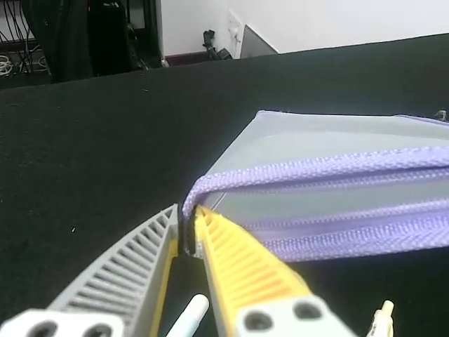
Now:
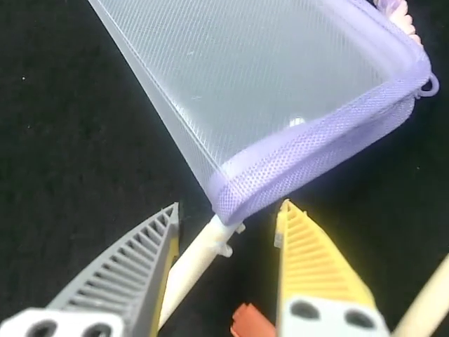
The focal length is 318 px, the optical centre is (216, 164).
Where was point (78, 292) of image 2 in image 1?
on the gripper
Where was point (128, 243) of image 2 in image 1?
on the gripper
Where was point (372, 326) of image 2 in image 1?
on the gripper
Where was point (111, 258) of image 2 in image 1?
on the gripper
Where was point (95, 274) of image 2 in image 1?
on the gripper
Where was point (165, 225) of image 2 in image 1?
on the gripper
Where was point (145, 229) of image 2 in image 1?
on the gripper
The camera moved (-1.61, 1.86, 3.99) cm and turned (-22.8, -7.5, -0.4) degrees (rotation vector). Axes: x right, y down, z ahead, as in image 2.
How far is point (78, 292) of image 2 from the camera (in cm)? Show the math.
Same point in image 1: it moves with the camera, so can't triangulate
Depth by eye ~ 8.4 cm
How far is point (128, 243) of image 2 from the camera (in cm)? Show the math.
Same point in image 1: it moves with the camera, so can't triangulate
Depth by eye ~ 10.6 cm
